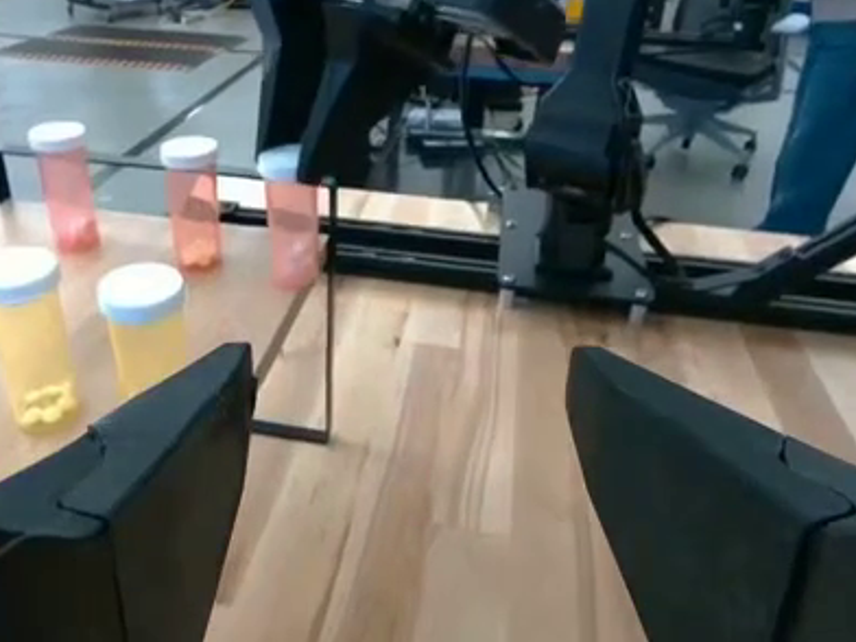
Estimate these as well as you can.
Q1. Discarding the one that sits lower in the picture, which of the white cap at column 140, row 287 or the pink bottle at column 57, row 138 is kept? Format: JSON
A1. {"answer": "the pink bottle"}

Q2. Which way should the gripper drift, left or right, to steer clear of the pink bottle at column 57, row 138? Format: JSON
A2. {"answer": "right"}

Q3. If a lamp at the camera lit two equally pale objects, which would get more light, the pink bottle at column 57, row 138 or the white cap at column 140, row 287? Format: JSON
A3. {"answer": "the white cap"}

